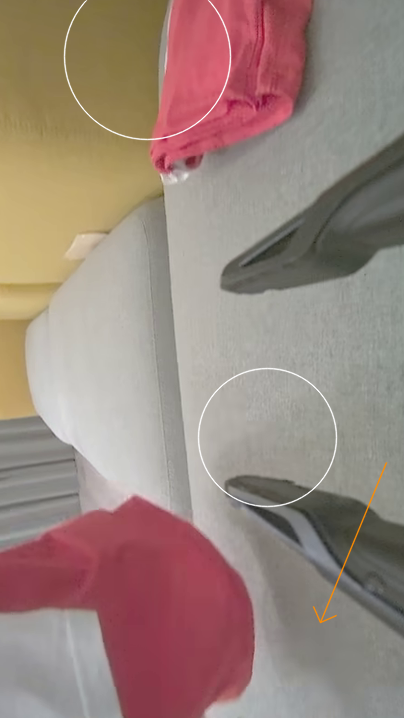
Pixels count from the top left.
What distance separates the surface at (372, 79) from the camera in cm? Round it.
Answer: I'd say 24 centimeters.
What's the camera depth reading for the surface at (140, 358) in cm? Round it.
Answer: It's about 73 centimeters away.
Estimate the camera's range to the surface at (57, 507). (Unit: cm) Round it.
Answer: It's about 379 centimeters away.
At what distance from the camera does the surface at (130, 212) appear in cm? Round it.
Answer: Roughly 78 centimeters from the viewpoint.
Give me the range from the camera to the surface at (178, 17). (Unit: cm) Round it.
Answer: The depth is 35 centimeters.
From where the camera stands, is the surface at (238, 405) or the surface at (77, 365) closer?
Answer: The closer one is the surface at (238, 405).
